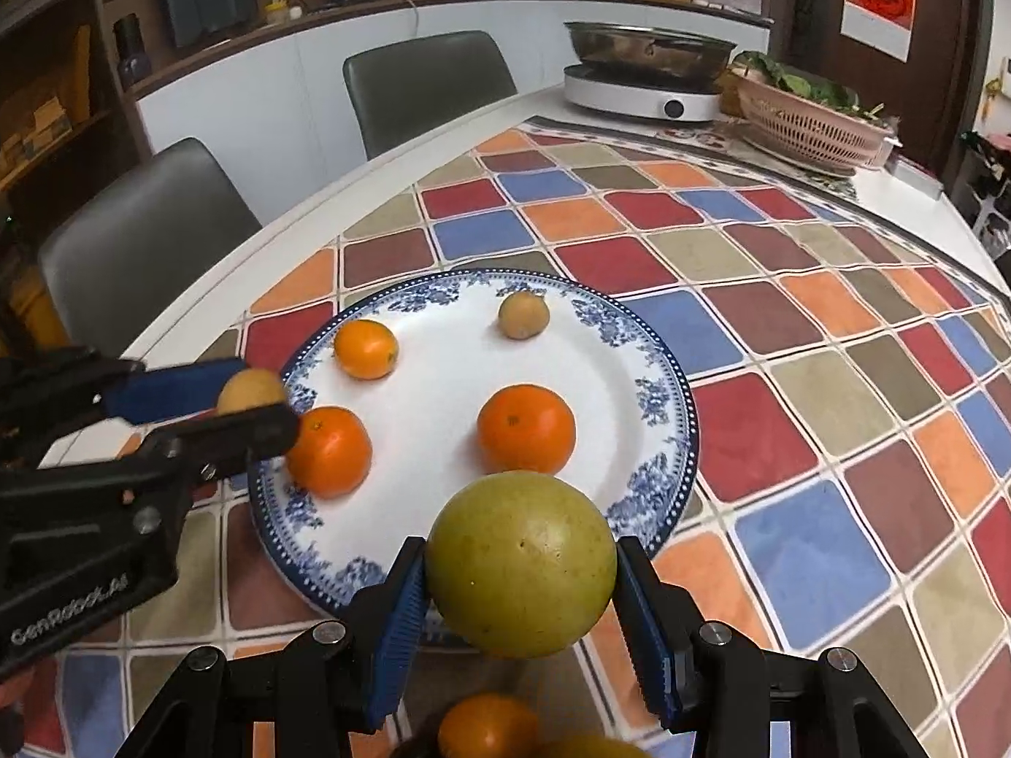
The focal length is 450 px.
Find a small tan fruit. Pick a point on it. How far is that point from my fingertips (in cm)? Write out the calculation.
Where the fingertips would meet: pixel (525, 551), depth ≈ 12.9 cm
Small tan fruit: pixel (524, 314), depth ≈ 23.3 cm
Ahead = object depth - fingertip depth = 23.3 - 12.9 = 10.4 cm
Right of the fingertips ≈ 0.0 cm
Down from the fingertips ≈ -9.6 cm
Distance = √(ahead² + right² + down²) = √(10.4² + 0.0² + (-9.6)²) = 14.2 cm
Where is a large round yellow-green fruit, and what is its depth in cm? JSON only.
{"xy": [520, 554], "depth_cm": 9.0}
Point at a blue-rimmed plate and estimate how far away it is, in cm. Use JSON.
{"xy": [625, 389], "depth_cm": 21.5}
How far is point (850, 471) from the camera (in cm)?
18.9
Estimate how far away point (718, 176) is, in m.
0.402
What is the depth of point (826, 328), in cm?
25.2
